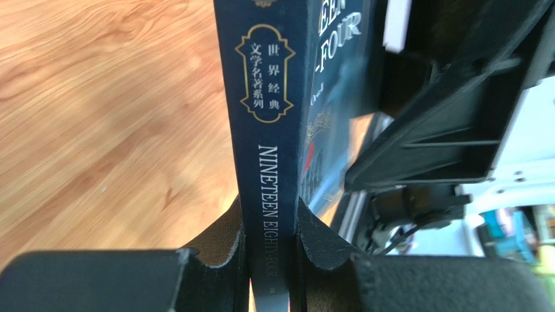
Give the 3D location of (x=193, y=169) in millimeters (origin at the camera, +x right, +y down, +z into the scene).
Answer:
(-92, 14, 333)

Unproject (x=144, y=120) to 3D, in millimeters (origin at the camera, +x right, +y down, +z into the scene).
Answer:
(-137, -37, 312)

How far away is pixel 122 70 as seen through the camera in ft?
1.028

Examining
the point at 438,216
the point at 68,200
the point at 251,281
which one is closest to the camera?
the point at 251,281

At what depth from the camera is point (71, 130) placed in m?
0.263

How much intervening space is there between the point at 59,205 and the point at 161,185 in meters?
0.086

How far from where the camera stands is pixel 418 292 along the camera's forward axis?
0.032 meters

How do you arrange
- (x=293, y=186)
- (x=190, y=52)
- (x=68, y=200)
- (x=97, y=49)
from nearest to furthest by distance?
(x=293, y=186), (x=68, y=200), (x=97, y=49), (x=190, y=52)

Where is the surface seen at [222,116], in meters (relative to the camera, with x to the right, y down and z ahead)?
(-0.069, -0.049, 0.383)

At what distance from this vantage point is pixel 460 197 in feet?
1.356

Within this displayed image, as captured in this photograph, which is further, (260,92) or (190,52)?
(190,52)

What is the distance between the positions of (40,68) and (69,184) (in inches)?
4.21

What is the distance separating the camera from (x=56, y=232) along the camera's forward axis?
233 millimetres

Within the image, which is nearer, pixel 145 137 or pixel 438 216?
pixel 145 137

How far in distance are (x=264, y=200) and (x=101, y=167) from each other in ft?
0.792

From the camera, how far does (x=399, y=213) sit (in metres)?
0.491

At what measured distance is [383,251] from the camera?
0.512 m

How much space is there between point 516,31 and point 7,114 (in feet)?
1.084

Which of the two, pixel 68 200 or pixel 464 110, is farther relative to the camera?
pixel 68 200

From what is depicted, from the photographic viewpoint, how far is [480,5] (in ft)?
0.460

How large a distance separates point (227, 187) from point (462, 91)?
0.267 meters

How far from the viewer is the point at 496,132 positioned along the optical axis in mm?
151

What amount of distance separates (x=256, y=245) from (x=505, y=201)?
0.443 meters
